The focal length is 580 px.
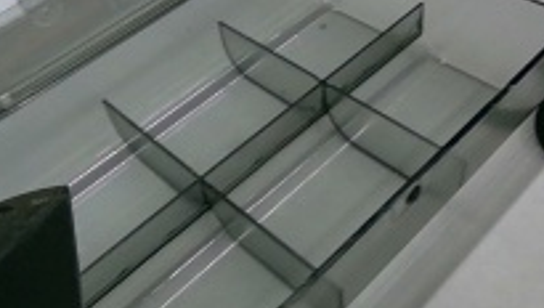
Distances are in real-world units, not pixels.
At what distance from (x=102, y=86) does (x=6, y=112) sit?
0.125 feet

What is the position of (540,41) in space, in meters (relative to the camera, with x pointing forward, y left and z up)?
(0.204, -0.096, 0.040)

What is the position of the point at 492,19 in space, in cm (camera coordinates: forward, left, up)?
(21.3, -8.3, 5.0)

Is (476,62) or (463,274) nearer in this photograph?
(463,274)

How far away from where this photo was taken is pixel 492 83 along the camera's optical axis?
23.4 cm

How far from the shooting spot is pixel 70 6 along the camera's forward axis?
0.311 metres

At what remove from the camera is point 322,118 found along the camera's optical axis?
22.6cm

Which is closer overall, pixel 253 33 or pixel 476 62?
pixel 476 62

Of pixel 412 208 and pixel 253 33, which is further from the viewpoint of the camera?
pixel 253 33

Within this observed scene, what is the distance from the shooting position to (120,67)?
0.224m

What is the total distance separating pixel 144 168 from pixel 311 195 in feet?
0.221

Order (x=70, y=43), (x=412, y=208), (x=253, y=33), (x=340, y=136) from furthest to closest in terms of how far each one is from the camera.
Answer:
(x=70, y=43), (x=253, y=33), (x=340, y=136), (x=412, y=208)

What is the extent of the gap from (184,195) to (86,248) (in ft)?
0.146

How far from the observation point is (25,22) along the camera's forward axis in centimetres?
30.8

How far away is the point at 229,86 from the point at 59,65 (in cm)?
7.3

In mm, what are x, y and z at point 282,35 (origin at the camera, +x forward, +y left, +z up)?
(270, -5, 55)

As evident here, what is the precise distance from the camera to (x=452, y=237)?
0.629 feet

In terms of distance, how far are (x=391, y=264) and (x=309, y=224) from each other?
0.031 meters

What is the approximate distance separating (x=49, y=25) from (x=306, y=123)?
0.162 m

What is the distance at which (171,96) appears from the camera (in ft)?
0.822

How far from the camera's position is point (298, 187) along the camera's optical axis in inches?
8.31

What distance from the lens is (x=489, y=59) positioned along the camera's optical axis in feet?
0.746

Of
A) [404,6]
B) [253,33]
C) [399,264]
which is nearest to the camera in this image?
[399,264]
